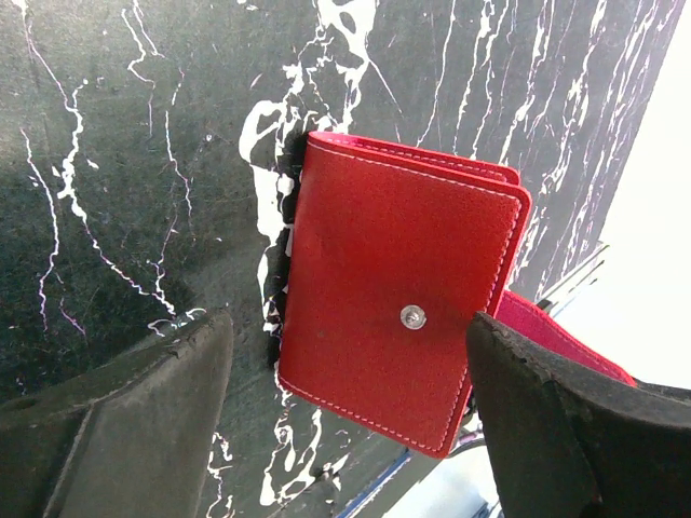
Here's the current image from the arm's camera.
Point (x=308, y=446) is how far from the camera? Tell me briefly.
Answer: About 25.0 cm from the camera.
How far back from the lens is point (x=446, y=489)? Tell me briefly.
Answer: Maybe 51.0 cm.
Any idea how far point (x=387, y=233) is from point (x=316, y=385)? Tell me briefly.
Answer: About 7.2 cm.
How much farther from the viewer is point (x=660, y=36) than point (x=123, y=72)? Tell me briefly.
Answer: It's 33.5 cm farther away.
